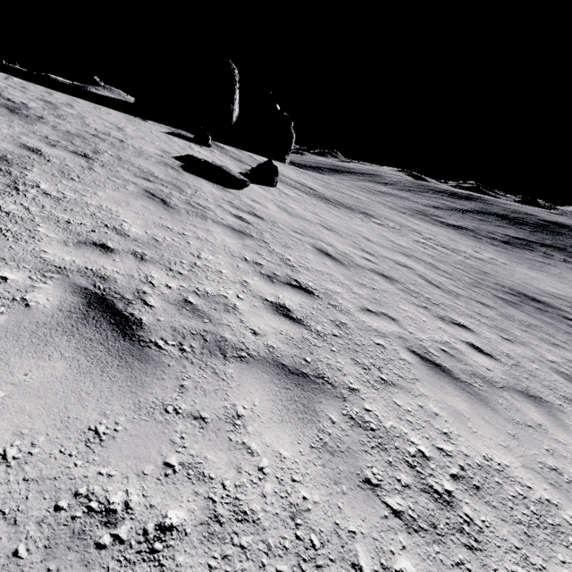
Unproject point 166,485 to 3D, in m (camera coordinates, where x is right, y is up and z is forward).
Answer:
(-0.64, -1.08, 1.54)

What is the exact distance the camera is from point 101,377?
194 centimetres

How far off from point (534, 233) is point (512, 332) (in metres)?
41.6

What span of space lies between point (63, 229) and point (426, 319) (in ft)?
20.6

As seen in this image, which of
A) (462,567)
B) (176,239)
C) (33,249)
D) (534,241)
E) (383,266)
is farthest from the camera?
(534,241)

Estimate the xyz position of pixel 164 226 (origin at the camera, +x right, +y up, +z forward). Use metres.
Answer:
(-2.00, 0.98, 4.73)

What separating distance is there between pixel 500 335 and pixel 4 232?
9136 mm

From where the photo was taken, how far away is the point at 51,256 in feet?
9.42

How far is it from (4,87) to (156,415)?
14.6m

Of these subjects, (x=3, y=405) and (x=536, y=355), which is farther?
(x=536, y=355)

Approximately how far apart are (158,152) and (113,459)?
11503 mm

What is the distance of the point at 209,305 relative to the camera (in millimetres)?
3221

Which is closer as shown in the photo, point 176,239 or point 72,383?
point 72,383

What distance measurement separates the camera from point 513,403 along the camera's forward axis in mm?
4055

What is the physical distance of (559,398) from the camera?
15.8 ft

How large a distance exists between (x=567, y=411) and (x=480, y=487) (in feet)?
11.3

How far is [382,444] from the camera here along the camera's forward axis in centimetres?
241

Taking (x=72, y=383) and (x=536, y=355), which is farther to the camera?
(x=536, y=355)

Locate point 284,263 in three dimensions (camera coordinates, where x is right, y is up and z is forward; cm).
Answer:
(-3, 44, 557)

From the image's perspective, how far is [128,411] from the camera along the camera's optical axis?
5.93 feet

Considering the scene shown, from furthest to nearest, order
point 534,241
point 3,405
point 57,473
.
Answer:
point 534,241, point 3,405, point 57,473

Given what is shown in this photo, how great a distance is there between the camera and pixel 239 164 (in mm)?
18984

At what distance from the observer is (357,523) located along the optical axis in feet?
5.79
